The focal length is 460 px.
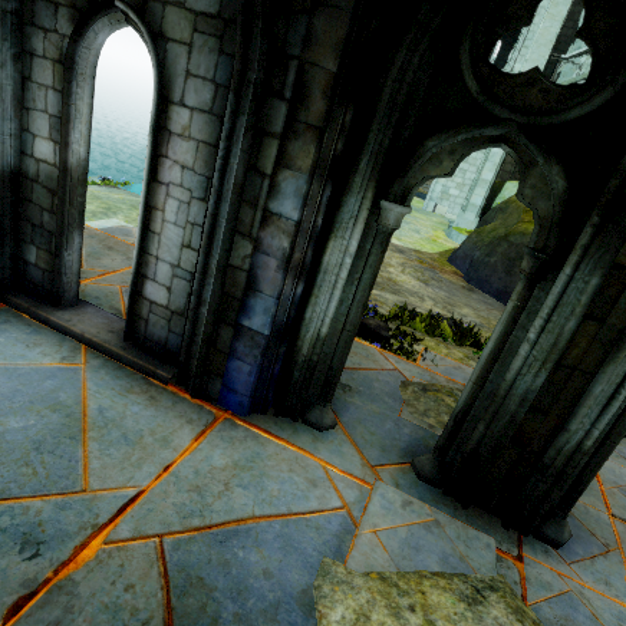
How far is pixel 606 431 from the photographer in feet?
11.9

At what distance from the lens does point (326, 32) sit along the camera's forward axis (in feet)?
10.1

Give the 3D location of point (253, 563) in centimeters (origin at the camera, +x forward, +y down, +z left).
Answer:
(295, 163, 39)

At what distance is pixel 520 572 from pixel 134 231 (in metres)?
7.63

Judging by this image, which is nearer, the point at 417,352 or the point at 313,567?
the point at 313,567

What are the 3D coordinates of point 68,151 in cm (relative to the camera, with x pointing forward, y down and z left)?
(416, -149, 226)

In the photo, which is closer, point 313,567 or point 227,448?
point 313,567

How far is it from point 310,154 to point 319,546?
2.80 meters

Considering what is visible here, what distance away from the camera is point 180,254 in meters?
4.06

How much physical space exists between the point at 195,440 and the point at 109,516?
3.17ft

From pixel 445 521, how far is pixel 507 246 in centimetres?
1048

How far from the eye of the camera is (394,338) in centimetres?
725

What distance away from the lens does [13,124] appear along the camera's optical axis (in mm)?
4203

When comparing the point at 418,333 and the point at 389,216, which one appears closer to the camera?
the point at 389,216

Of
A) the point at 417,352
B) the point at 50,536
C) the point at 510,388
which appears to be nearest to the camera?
the point at 50,536

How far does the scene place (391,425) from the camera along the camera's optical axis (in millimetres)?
4833

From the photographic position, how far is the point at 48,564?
8.38ft

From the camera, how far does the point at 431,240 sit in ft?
57.0

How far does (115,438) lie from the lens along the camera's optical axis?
356 centimetres

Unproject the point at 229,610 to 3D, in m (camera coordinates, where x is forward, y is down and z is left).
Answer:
(2.63, 1.74, 0.49)

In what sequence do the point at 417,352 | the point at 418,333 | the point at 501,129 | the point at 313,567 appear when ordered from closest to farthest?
the point at 313,567
the point at 501,129
the point at 417,352
the point at 418,333

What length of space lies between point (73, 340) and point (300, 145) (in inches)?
119

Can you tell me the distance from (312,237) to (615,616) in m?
3.65
